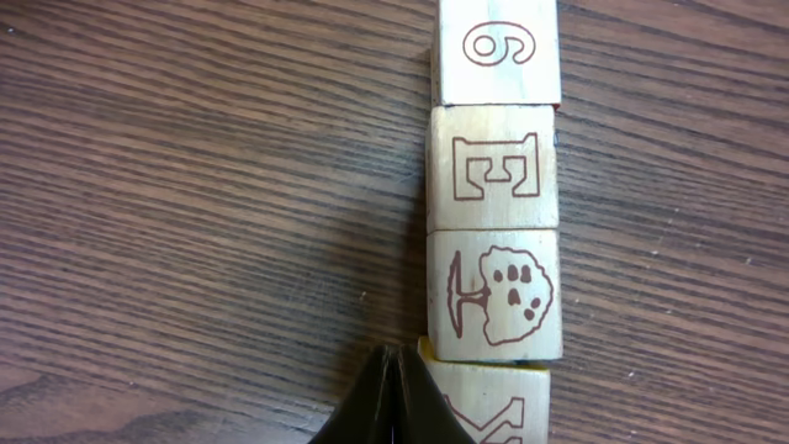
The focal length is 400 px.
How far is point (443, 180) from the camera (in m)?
0.096
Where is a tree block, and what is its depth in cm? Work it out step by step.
Position in the image: (494, 295)
Edges: (428, 296), (560, 294)
Span in pixels = √((560 - 428)² + (296 - 294)²) = 132 px
Actual span ≈ 3.1 cm
Distance from the camera = focal length · actual span / span in pixels = 400 · 3.1 / 132 = 9.4 cm
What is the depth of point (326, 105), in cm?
12.9
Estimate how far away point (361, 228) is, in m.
0.125
